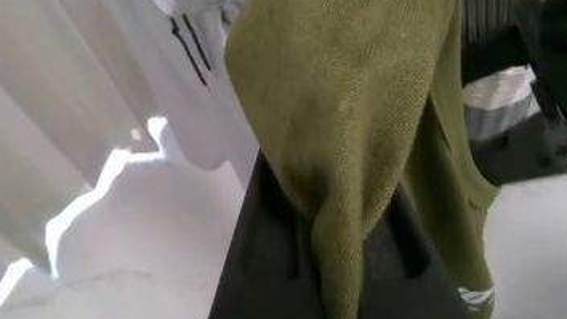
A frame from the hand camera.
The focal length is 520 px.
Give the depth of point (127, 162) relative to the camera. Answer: Roughly 1.505 meters.
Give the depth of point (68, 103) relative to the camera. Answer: Roughly 1.268 meters.
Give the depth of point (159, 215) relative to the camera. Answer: Roughly 1.397 meters.
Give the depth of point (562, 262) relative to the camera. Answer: Roughly 1.135 meters.
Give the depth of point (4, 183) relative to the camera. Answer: Roughly 1.217 meters.
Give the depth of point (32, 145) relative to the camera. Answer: Roughly 1.238 meters.
